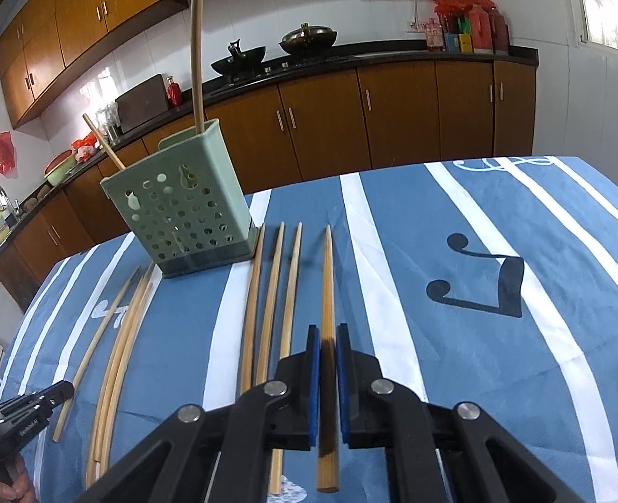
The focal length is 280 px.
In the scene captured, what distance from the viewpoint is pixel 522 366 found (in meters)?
0.14

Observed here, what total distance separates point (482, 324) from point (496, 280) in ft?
0.16

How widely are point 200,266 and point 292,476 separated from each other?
241 millimetres

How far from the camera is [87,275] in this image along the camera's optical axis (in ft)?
1.27

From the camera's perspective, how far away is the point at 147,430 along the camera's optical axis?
0.537 ft

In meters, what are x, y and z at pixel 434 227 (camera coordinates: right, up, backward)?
(0.132, 0.026, -0.273)

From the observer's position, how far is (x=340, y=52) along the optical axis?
148.1cm

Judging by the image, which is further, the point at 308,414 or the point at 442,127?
the point at 442,127

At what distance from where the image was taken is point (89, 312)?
0.997 ft

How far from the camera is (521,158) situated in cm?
36.5

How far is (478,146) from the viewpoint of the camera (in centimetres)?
136.3

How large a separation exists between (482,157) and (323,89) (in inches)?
40.84

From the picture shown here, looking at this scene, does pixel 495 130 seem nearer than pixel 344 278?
No

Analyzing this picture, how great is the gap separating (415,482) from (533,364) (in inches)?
6.64

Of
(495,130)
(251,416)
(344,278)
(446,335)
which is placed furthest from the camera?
(495,130)

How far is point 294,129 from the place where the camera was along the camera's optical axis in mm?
1297

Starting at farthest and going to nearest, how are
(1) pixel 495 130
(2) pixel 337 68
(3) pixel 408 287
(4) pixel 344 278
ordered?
1. (1) pixel 495 130
2. (2) pixel 337 68
3. (4) pixel 344 278
4. (3) pixel 408 287

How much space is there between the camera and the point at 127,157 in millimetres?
1258

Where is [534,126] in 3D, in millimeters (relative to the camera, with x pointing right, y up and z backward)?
(1443, 851, -1238)

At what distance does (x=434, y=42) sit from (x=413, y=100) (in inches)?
27.99

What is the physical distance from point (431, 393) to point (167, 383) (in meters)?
0.21

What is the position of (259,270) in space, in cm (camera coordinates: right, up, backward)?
(-5.0, -1.9, -27.8)

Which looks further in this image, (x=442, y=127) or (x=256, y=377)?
(x=442, y=127)
